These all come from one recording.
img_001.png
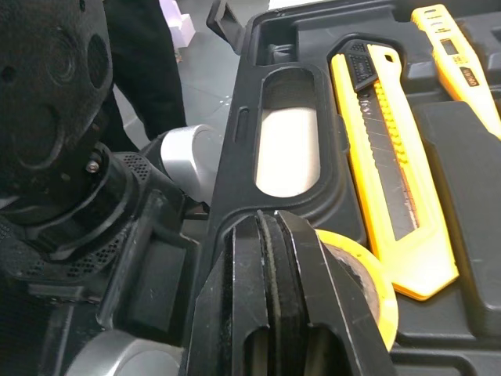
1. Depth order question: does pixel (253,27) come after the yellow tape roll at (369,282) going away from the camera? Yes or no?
Yes
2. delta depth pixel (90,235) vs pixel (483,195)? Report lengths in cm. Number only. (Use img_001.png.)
9.3
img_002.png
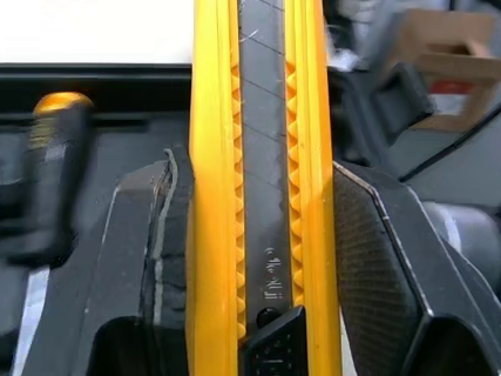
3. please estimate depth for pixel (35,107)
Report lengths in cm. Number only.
21.2
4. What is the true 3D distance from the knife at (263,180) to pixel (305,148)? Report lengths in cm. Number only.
1.1
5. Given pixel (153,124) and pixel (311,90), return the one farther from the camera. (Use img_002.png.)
pixel (153,124)
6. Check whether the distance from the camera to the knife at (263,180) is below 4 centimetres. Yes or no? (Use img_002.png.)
No
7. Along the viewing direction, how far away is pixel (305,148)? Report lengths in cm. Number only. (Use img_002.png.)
9.3
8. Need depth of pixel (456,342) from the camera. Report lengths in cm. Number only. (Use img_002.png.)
5.7
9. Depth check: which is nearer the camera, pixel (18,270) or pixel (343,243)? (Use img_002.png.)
pixel (343,243)
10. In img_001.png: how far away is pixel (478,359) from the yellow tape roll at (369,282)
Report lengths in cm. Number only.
3.5
